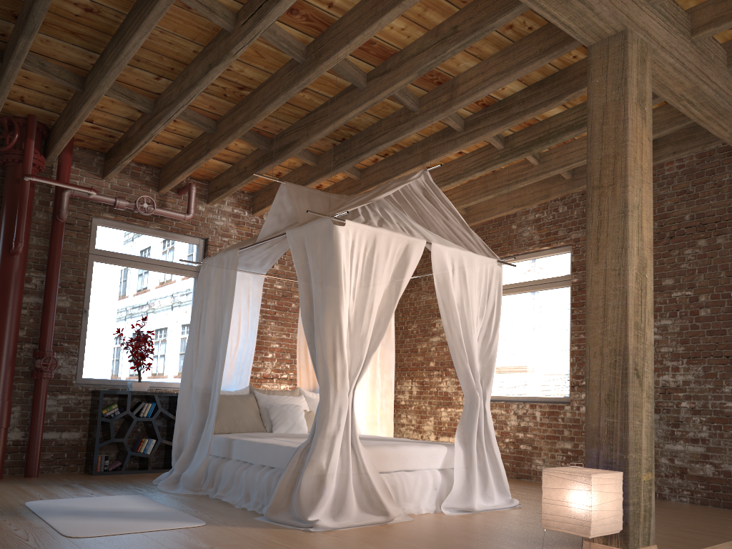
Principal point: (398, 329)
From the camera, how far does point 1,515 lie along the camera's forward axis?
4.14m

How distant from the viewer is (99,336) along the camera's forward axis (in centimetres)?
672

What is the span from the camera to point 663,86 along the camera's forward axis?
4.47 m

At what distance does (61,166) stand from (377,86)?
11.2 feet

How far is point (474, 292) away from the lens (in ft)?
17.2

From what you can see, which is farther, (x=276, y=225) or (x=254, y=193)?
(x=254, y=193)

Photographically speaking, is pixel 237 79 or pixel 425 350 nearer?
pixel 237 79

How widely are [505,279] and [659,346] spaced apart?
7.34 feet

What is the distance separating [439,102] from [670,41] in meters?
1.90

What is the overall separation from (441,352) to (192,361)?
3638mm

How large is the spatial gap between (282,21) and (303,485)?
3291mm

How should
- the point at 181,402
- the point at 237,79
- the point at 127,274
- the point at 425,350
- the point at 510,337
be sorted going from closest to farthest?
the point at 237,79 → the point at 181,402 → the point at 127,274 → the point at 510,337 → the point at 425,350

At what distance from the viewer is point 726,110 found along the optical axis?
4.79 meters

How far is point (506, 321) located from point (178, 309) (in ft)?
12.9

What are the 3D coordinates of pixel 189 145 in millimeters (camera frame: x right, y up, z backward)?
(-2170, 1905, -6543)

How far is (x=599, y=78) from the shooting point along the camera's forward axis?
12.8ft

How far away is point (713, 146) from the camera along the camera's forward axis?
5974mm

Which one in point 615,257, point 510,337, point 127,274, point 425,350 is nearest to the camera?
point 615,257

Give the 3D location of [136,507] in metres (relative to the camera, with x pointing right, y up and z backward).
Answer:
(-1.87, -1.28, -4.52)

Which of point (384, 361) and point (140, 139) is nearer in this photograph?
point (140, 139)

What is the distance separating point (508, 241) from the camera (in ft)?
25.6

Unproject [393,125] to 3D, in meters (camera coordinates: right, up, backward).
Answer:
(-0.04, 1.89, -5.85)

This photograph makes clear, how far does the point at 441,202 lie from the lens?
5.23 meters
